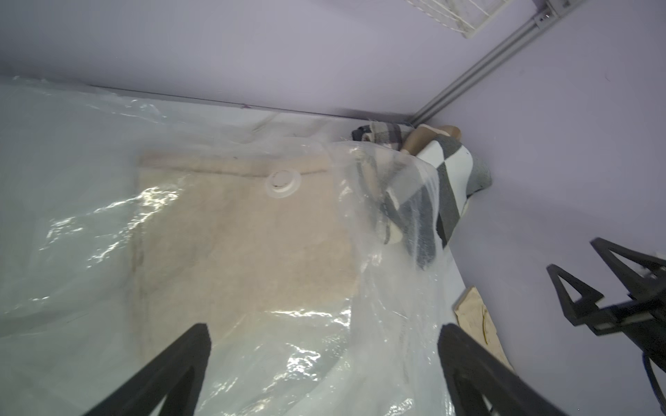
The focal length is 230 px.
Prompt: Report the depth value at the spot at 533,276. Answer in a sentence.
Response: The depth is 58.9 cm.

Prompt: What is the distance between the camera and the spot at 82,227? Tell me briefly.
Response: Maybe 26.4 cm.

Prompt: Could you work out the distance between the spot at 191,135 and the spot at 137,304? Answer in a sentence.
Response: The distance is about 22.8 cm.

